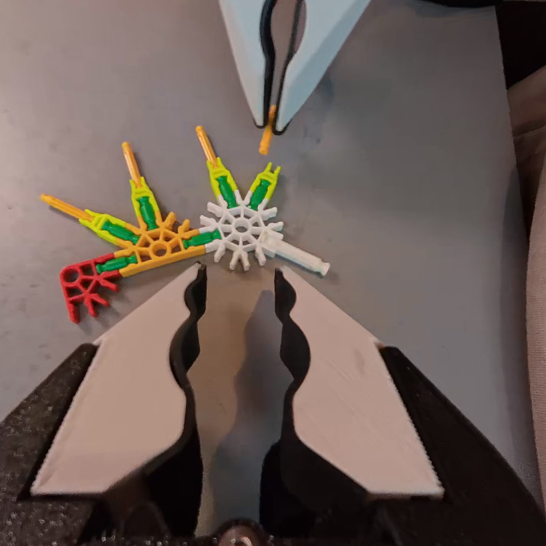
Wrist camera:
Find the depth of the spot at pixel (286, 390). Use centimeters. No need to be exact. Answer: Approx. 16 centimeters
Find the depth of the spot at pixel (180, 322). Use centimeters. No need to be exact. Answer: Approx. 10 centimeters
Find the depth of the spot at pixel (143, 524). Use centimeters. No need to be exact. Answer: Approx. 5 centimeters
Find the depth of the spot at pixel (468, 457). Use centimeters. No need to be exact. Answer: Approx. 7 centimeters
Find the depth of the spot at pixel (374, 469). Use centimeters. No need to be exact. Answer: Approx. 6 centimeters
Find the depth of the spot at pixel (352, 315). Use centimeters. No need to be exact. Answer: Approx. 17 centimeters
